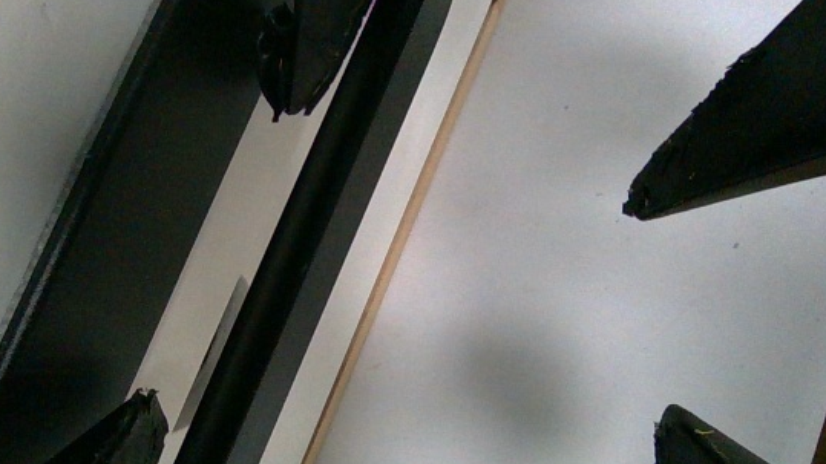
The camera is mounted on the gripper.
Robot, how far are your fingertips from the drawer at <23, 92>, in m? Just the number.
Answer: 0.070
